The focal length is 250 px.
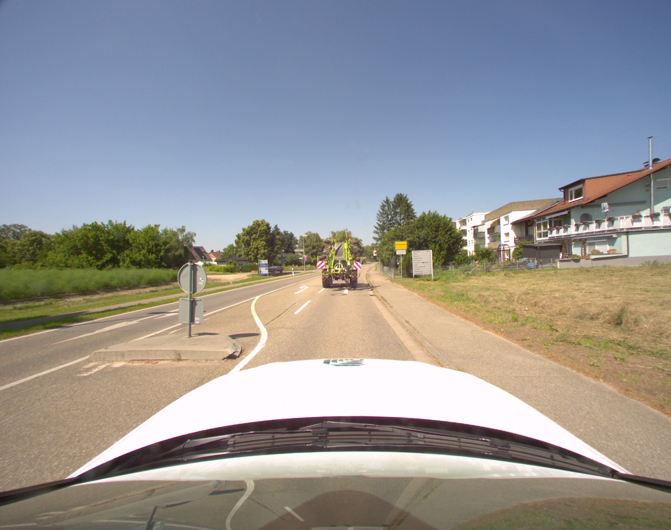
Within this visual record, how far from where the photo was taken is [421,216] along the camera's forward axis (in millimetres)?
25511

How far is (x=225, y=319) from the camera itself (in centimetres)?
726

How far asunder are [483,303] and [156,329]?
9.45 meters

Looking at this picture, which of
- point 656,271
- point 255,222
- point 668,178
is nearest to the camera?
point 656,271

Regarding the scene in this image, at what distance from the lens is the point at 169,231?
64.2 m

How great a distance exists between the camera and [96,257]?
54469 millimetres

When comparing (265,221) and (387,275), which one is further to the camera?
(265,221)

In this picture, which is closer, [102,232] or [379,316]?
[379,316]

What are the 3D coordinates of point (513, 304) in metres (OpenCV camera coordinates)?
(5.32, 1.25, 7.68)

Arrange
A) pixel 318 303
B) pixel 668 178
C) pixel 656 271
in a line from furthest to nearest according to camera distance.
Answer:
1. pixel 668 178
2. pixel 656 271
3. pixel 318 303

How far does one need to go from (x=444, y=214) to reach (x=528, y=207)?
2197 cm

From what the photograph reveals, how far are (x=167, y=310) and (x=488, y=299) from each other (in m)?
11.6

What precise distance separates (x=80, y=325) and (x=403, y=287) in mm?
13285

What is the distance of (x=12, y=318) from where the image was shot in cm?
1071

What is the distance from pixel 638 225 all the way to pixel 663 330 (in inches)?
902

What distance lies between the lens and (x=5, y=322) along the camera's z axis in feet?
32.5

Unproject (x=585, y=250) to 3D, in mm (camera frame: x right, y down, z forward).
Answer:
(22893, -1241, 23400)

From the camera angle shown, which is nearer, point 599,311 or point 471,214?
point 599,311

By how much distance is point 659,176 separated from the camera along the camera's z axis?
2297 centimetres

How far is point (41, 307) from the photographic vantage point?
13487 mm

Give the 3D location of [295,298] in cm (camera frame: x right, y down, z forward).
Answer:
(-206, 160, 1153)

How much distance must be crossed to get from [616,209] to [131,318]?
37.0 metres

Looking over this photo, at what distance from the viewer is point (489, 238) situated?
162ft
